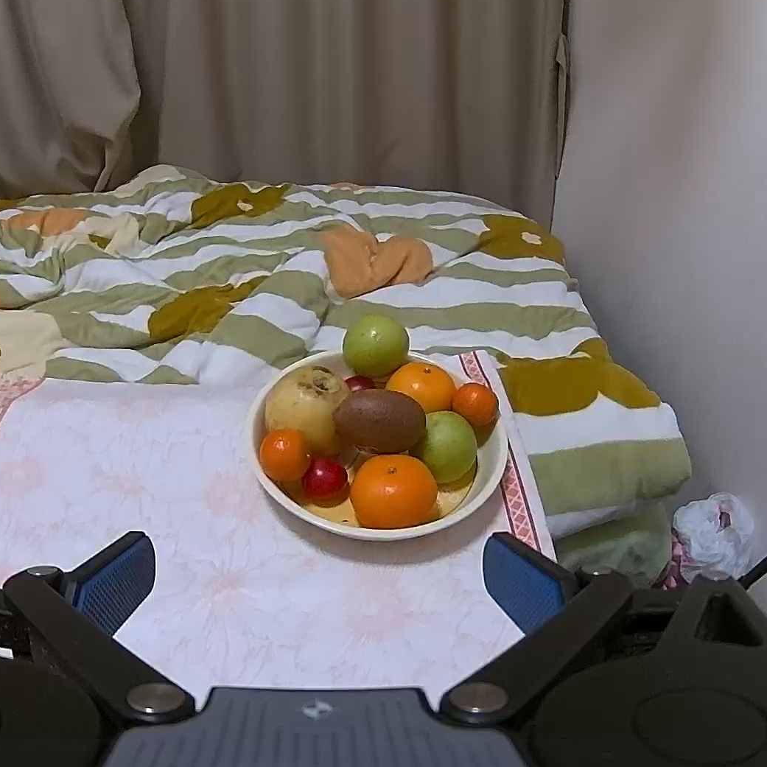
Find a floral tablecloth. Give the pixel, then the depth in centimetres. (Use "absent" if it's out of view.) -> <176, 470>, 43.2 cm
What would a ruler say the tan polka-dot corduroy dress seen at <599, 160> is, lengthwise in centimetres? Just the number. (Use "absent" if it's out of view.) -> absent
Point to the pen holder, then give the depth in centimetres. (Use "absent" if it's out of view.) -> absent
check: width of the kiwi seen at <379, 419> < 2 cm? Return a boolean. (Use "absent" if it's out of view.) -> False
